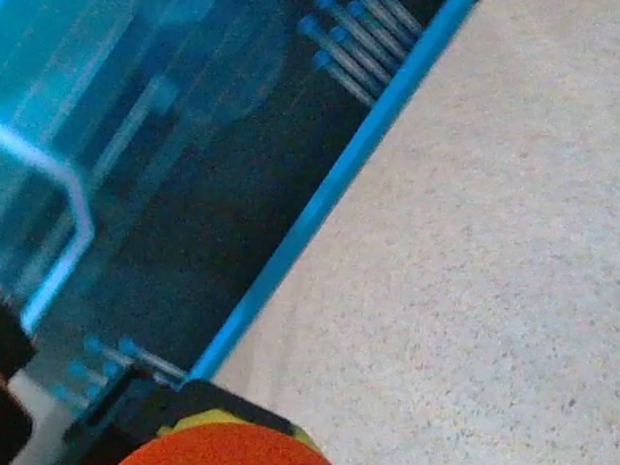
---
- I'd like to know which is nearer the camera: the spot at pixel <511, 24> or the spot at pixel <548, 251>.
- The spot at pixel <548, 251>
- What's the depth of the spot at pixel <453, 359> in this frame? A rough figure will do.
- 48 centimetres
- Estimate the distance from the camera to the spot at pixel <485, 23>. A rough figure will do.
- 72 centimetres
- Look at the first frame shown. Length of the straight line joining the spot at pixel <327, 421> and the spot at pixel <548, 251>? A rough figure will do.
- 23 centimetres
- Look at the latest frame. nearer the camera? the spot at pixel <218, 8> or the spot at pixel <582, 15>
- The spot at pixel <582, 15>
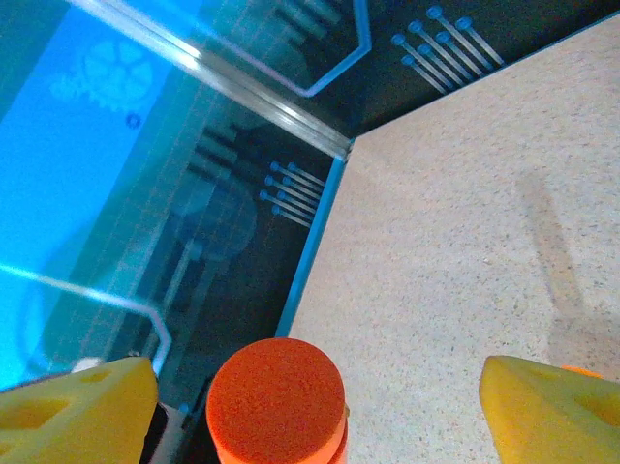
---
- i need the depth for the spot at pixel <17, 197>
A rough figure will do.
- 63 centimetres
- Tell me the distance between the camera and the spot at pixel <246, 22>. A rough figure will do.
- 66 centimetres
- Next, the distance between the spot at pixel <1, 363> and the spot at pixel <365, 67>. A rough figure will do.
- 78 centimetres
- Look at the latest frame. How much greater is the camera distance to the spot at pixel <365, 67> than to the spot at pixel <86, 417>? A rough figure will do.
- 60 centimetres
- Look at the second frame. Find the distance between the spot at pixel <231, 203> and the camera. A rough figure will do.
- 81 centimetres
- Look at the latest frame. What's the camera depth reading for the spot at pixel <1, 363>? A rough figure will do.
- 60 centimetres
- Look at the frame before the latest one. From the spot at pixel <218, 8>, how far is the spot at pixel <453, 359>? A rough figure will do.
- 48 centimetres
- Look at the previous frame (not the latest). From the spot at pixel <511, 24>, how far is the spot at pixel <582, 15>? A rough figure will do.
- 9 centimetres
